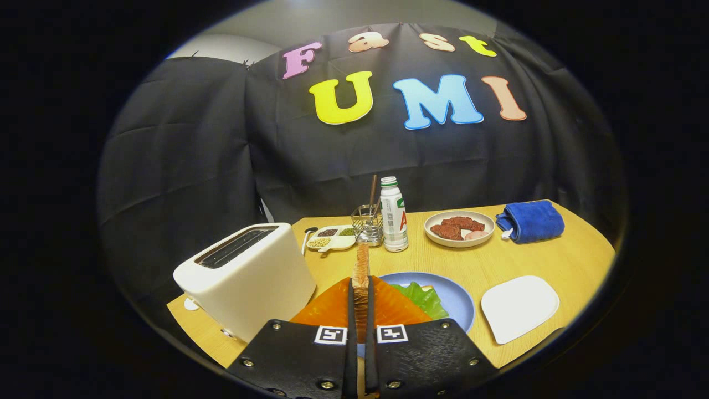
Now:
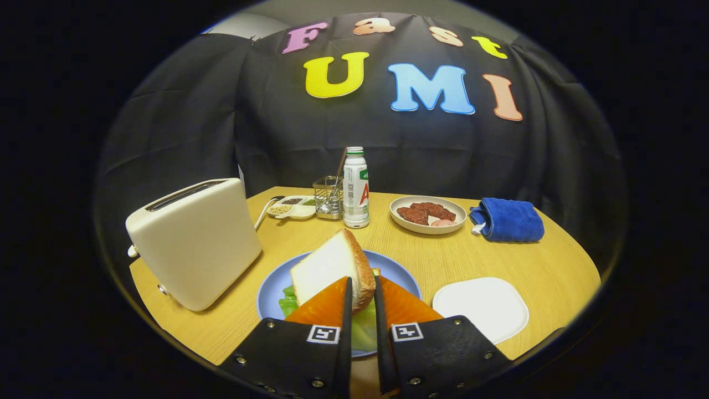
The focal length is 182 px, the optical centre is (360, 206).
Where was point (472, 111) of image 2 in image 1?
[480, 118]
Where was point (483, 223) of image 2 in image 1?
[510, 228]
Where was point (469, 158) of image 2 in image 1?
[485, 165]
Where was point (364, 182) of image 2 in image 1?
[402, 209]
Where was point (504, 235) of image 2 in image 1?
[531, 236]
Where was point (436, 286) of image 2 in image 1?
[480, 291]
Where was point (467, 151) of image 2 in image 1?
[483, 159]
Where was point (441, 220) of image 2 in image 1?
[472, 232]
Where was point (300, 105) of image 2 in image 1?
[315, 133]
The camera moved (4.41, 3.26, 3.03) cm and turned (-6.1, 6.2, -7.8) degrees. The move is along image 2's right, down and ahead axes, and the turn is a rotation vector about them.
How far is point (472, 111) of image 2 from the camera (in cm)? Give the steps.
Same point in image 1: (480, 118)
Lens distortion: too large to triangulate
Estimated depth ~ 55.9 cm
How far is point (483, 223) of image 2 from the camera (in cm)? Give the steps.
Same point in image 1: (510, 228)
Lens distortion: too large to triangulate
Estimated depth ~ 38.8 cm
